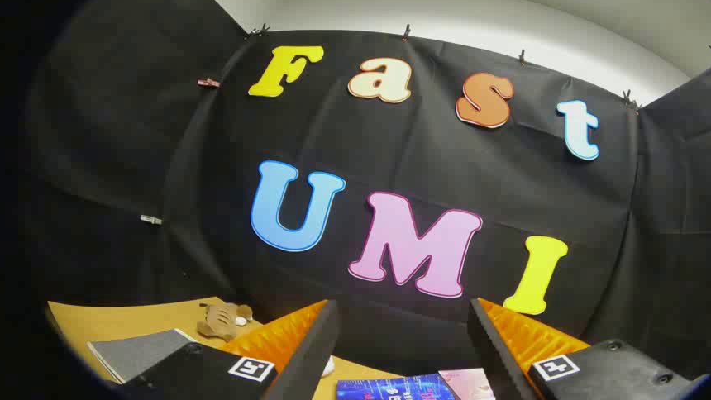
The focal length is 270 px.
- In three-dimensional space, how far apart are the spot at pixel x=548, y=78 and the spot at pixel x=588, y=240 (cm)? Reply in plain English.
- The straight-line distance between the spot at pixel x=548, y=78 and the spot at pixel x=588, y=240 is 73.9 centimetres.
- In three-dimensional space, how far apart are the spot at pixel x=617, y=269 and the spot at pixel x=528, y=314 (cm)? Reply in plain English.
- The straight-line distance between the spot at pixel x=617, y=269 and the spot at pixel x=528, y=314 is 38.3 centimetres.
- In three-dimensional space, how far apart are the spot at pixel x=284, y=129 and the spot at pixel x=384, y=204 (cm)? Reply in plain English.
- The straight-line distance between the spot at pixel x=284, y=129 and the spot at pixel x=384, y=204 is 52.1 centimetres.
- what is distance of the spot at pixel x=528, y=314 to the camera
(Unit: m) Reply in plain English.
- Looking through the camera, the spot at pixel x=528, y=314 is about 0.659 metres away.
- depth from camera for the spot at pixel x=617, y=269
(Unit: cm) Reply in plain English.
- The spot at pixel x=617, y=269 lies at roughly 56.7 centimetres from the camera.
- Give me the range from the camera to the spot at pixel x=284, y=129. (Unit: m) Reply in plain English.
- The camera sees the spot at pixel x=284, y=129 at a depth of 0.999 metres.
